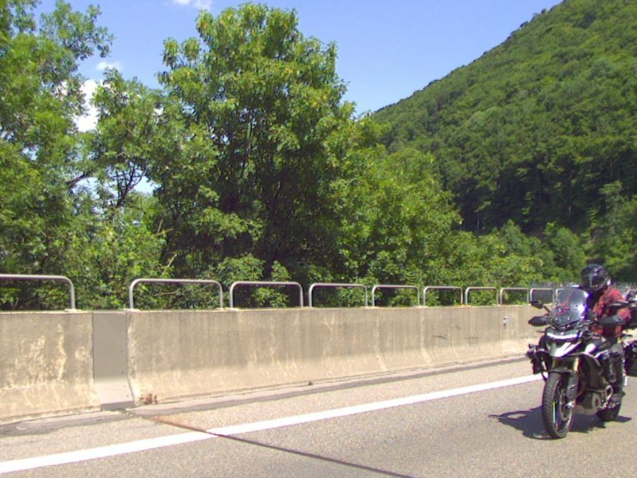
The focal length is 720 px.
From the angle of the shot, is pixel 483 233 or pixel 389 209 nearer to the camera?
pixel 389 209

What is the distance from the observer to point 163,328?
9.26m

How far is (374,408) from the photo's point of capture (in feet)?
29.9

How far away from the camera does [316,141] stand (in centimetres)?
1798

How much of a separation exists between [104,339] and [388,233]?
15732 mm

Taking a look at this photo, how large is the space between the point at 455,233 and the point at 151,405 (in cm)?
2129

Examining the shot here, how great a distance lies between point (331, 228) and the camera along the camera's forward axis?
22.6 m

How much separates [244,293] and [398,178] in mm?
9011

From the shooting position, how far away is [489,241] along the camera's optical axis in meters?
32.1

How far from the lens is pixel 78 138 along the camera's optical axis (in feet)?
66.1

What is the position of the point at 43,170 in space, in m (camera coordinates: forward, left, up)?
(15.28, 6.08, 1.51)

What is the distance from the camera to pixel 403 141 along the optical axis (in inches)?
1139

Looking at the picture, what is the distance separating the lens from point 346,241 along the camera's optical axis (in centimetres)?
2442

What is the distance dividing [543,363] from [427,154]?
2067 cm

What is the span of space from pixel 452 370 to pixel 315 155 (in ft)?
23.3

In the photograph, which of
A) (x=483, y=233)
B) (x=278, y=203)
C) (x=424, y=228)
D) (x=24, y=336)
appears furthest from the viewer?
(x=483, y=233)

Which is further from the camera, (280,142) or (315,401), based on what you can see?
(280,142)

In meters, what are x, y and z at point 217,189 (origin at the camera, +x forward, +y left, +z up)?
(20.06, 2.85, 1.36)

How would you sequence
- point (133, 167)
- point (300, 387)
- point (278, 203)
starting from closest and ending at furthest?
point (300, 387) < point (133, 167) < point (278, 203)

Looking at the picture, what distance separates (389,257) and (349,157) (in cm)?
388

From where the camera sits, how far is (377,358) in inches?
517

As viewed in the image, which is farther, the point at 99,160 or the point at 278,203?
the point at 278,203

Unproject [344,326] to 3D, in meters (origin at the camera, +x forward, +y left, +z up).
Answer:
(12.52, -0.43, -1.44)
